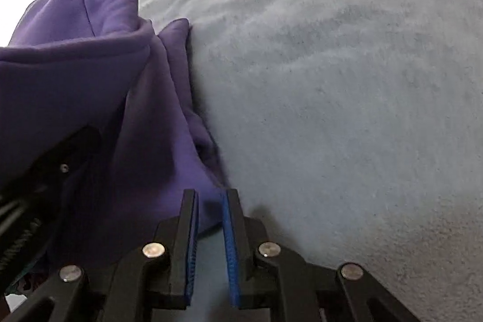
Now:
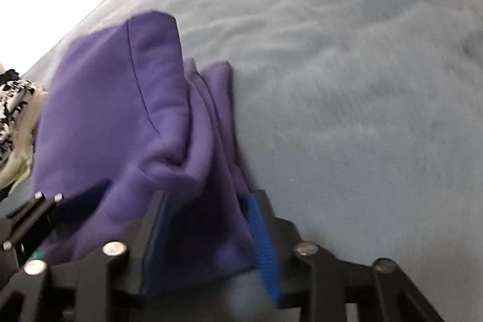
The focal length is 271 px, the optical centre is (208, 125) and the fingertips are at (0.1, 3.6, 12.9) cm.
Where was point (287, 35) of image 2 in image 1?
out of view
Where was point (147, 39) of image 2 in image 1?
out of view
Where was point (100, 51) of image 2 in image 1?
[52, 5]
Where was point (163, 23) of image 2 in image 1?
out of view
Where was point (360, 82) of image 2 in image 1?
[326, 12]
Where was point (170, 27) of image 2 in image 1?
out of view
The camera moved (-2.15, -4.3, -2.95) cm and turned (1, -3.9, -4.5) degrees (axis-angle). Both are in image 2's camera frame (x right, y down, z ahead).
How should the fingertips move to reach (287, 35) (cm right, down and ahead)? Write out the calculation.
In image 1: out of view, so can't triangulate
Estimated depth: about 32.2 cm
Right of the camera: about 10.0 cm
Down from the camera: about -11.6 cm
Offset = (right, down, depth) - fingertips = (10.0, -11.6, 32.2) - (0.1, 3.6, 12.9) = (9.9, -15.2, 19.3) cm
Would the fingertips close on that exact spot? no
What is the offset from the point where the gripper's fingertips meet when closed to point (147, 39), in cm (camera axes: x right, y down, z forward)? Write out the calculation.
In image 1: out of view, so can't triangulate
Estimated depth: about 25.6 cm
Right of the camera: about -6.1 cm
Down from the camera: about -8.6 cm
Offset = (right, down, depth) - fingertips = (-6.1, -8.6, 25.6) - (0.1, 3.6, 12.9) = (-6.2, -12.2, 12.7) cm
Would the fingertips close on that exact spot? no
